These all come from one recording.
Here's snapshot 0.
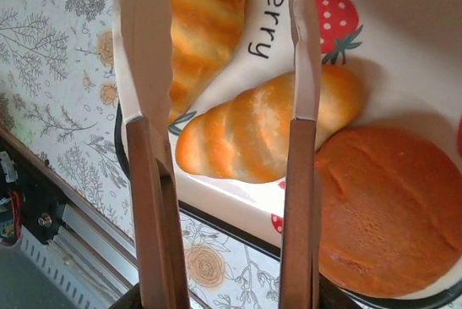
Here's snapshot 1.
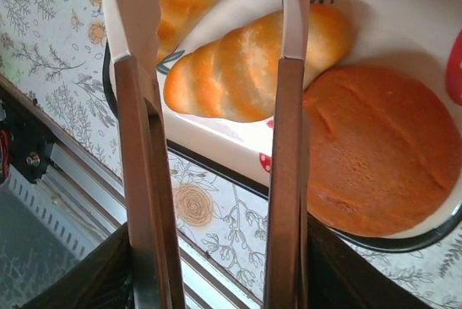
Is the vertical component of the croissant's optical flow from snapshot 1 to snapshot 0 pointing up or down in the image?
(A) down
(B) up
(A) down
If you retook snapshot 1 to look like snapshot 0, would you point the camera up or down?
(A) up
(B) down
(A) up
